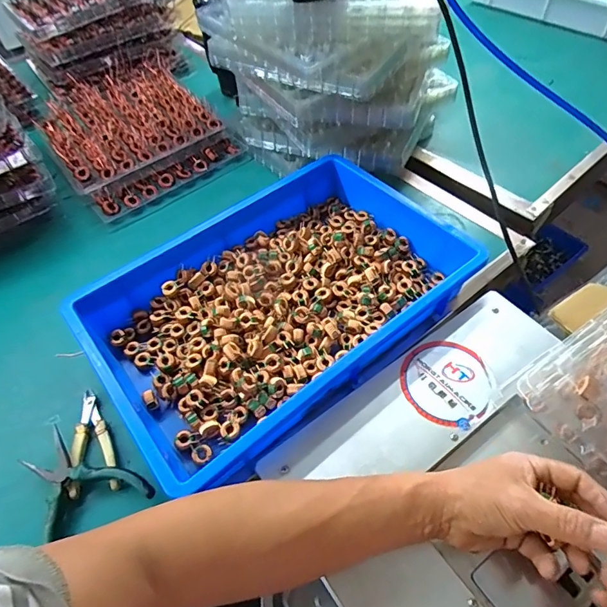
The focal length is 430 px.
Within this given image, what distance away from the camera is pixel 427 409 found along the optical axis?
44.2 cm

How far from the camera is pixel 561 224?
157.1 centimetres

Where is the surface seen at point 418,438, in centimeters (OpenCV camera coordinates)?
(11.3, 13.3, 42.4)

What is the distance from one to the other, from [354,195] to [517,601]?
0.521 metres

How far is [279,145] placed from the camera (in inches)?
29.26

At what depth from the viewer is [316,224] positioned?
2.104ft

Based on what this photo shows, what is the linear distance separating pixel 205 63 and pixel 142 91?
0.724 ft

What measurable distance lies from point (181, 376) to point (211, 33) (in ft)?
1.796

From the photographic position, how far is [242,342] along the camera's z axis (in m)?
0.528

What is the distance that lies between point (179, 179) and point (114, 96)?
25.8cm

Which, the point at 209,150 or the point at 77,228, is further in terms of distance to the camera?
the point at 209,150

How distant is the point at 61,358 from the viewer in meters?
0.551

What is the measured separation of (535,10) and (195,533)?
1.272m

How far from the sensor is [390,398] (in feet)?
1.483

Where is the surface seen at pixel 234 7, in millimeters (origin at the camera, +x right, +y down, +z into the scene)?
(-98, -420, 612)

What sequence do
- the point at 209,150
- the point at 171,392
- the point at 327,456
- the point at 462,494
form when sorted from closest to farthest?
the point at 462,494, the point at 327,456, the point at 171,392, the point at 209,150

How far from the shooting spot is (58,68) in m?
0.816

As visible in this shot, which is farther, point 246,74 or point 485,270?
point 246,74

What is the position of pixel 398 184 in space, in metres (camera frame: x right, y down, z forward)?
(0.163, -0.204, 0.738)

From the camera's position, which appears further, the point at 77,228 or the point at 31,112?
the point at 31,112

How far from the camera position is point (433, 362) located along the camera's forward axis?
0.473 metres

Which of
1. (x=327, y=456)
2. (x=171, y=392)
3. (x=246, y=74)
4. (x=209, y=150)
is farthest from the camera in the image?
(x=209, y=150)

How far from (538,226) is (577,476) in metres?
0.442
